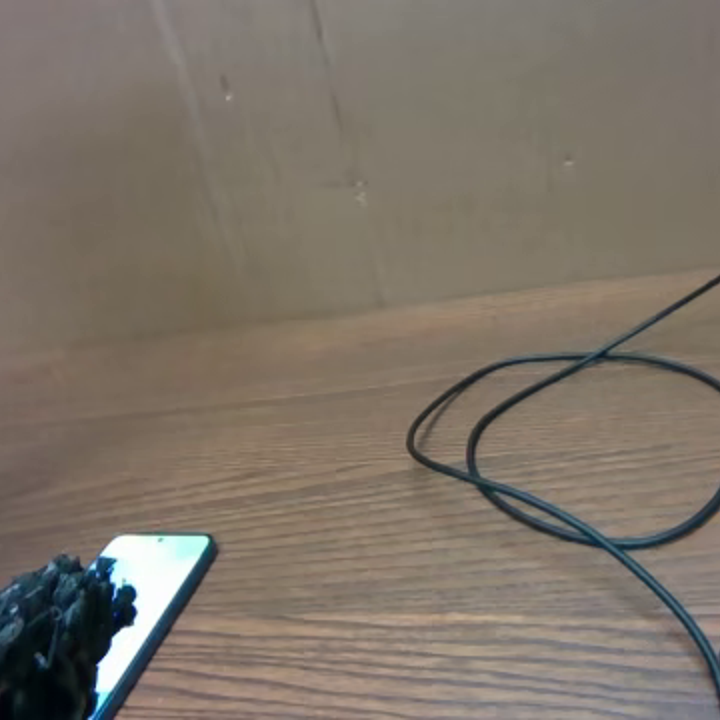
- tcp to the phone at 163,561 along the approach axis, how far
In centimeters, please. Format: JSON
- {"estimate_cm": 21.7}
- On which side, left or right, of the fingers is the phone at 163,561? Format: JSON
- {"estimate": "left"}
